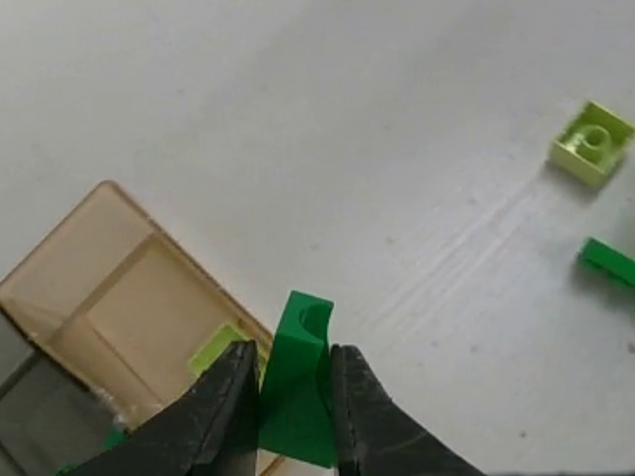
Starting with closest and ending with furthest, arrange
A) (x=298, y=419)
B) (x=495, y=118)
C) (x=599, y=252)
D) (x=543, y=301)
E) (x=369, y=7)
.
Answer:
(x=298, y=419), (x=599, y=252), (x=543, y=301), (x=495, y=118), (x=369, y=7)

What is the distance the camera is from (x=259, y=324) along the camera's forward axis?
372 millimetres

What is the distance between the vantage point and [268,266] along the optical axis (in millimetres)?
383

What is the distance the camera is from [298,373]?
0.440 feet

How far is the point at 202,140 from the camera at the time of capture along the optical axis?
0.413 m

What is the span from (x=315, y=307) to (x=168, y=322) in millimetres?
255

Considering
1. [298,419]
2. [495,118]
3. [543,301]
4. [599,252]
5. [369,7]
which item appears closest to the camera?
[298,419]

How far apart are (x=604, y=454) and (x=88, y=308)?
28.6cm

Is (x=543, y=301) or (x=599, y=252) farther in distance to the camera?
(x=543, y=301)

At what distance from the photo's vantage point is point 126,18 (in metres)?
0.448

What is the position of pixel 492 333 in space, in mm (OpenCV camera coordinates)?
(91, 50, 354)

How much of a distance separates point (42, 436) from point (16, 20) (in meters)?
0.273

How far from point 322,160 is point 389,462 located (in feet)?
1.068

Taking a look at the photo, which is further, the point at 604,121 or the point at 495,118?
the point at 495,118

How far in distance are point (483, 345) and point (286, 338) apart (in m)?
0.240

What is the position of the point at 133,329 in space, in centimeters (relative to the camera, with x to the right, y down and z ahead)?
(-10.3, 5.2, 38.1)

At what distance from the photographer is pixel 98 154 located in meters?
0.420

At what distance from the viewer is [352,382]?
114 mm

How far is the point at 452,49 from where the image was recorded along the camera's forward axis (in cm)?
40.6

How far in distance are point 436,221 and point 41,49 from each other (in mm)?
279

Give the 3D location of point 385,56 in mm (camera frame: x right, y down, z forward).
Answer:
(40, -106, 412)

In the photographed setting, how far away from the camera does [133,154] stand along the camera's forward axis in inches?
16.41

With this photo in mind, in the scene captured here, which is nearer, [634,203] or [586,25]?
[634,203]
